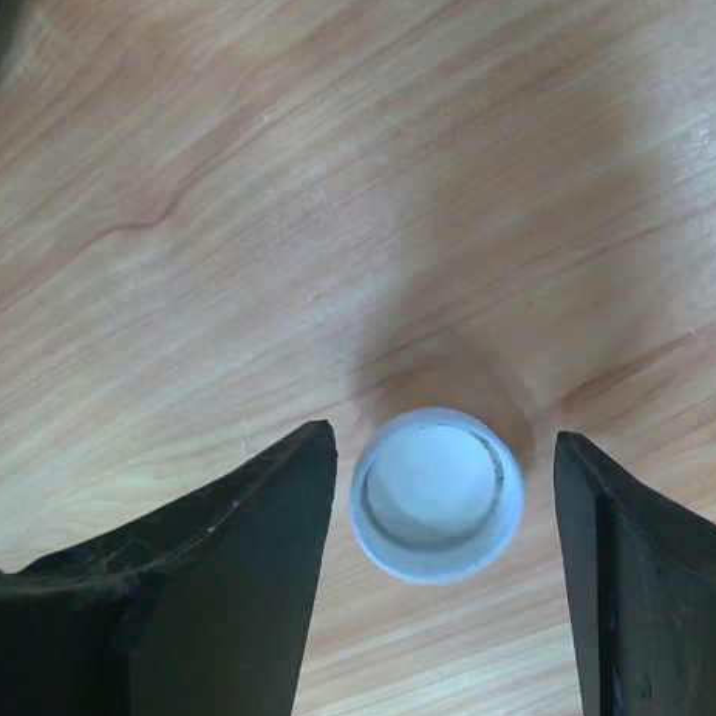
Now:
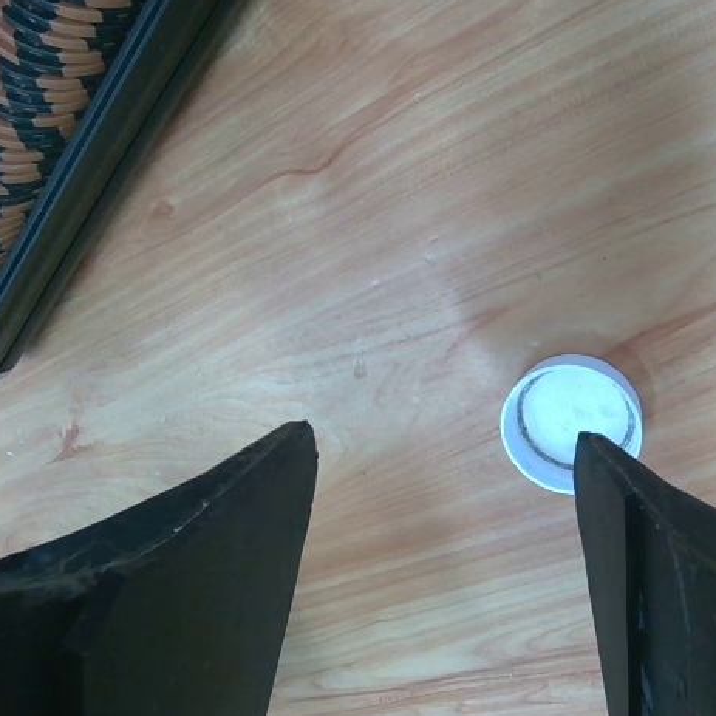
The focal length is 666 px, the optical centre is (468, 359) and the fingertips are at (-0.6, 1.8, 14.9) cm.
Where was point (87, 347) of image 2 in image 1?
out of view
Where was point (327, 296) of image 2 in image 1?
[195, 373]
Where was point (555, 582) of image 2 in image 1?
[515, 660]
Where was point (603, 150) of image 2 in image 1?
[514, 171]
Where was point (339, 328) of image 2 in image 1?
[216, 410]
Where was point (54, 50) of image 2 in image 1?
out of view
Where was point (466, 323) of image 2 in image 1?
[370, 392]
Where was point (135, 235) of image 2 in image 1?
out of view
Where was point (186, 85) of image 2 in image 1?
out of view
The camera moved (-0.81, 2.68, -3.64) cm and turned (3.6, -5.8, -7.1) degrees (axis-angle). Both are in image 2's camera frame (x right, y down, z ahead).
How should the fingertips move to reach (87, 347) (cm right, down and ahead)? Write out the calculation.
In image 1: out of view, so can't triangulate
Depth by eye ~ 24.6 cm
Right of the camera = (x - centre x) * depth / focal length = (87 - 468) * 24.6 / 666 = -14.1 cm
Down from the camera = (y - centre y) * depth / focal length = (347 - 359) * 24.6 / 666 = -0.4 cm
Offset = (right, down, depth) - fingertips = (-14.1, -0.4, 24.6) - (-0.6, 1.8, 14.9) = (-13.5, -2.2, 9.7) cm
Would the fingertips close on that exact spot? no
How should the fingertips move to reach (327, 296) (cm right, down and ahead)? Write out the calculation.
In image 1: (195, 373)
Lens distortion: small
With the camera's turn undone = (195, 373) rotated by (-3.6, 5.8, 7.1) degrees = (268, 385)
Shift in y = 385 - 296 = 89 px
Pixels from centre = 385 - 359 = 26 px
Depth = (focal length * move down - pixels from centre * move ahead) / shift = (666 * 2.68 - 26 * (-3.64)) / 89 = (1784.88 - (-94.64)) / 89 = 1879.52 / 89 = 21.1 cm
Right of the camera = (x - centre x) * depth / focal length = (327 - 468) * 21.1 / 666 = -4.5 cm
Down from the camera = (y - centre y) * depth / focal length = (296 - 359) * 21.1 / 666 = -2.0 cm
Offset = (right, down, depth) - fingertips = (-4.5, -2.0, 21.1) - (-0.6, 1.8, 14.9) = (-3.9, -3.8, 6.2) cm
Would the fingertips close on that exact spot? no
